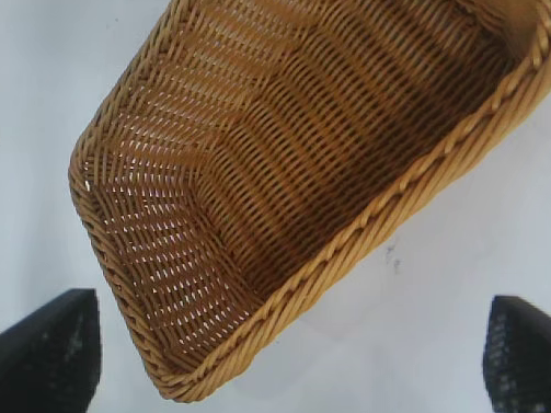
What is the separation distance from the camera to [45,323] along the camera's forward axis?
102 mm

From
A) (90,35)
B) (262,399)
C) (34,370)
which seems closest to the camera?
(34,370)

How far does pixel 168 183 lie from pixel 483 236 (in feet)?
0.70

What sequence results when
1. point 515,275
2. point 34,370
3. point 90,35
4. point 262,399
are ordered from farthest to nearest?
point 90,35, point 262,399, point 515,275, point 34,370

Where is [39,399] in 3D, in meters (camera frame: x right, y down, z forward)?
(-0.038, 0.031, 0.094)

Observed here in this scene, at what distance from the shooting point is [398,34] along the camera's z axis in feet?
1.05

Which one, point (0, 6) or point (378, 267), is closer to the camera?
point (378, 267)

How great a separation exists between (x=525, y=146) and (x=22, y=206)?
461mm

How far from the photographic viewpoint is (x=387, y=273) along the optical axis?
1.058 feet

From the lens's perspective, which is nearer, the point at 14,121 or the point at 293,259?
the point at 293,259

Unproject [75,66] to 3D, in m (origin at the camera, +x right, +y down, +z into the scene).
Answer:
(-0.183, -0.128, 0.518)

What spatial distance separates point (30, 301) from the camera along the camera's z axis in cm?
53.9

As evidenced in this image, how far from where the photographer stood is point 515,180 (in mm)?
283

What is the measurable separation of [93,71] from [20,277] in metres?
0.21

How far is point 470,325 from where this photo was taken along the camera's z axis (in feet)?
0.96

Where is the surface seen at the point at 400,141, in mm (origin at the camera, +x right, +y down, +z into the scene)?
(71, -37, 317)

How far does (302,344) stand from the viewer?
354mm

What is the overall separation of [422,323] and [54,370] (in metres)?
0.24

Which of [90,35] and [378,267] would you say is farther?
[90,35]

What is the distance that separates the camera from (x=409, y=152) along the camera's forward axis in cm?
31.3

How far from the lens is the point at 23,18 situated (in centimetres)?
58.0

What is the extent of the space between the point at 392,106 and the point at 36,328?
259 millimetres

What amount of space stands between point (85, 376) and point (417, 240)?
0.23 metres
